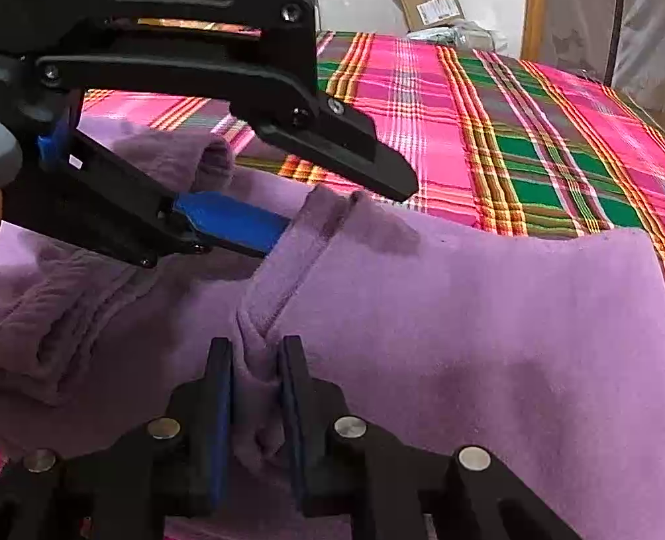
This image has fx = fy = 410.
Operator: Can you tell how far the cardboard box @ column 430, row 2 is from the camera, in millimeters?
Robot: About 1084 mm.
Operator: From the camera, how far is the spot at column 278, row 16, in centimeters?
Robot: I'd estimate 7.1 cm.
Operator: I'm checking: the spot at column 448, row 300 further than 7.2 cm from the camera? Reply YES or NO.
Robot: YES
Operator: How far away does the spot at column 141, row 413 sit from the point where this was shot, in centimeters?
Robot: Maybe 12.4 cm.
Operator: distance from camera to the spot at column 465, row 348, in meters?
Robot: 0.136 m, roughly.
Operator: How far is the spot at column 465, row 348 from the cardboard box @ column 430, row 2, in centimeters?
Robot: approx 132.5 cm
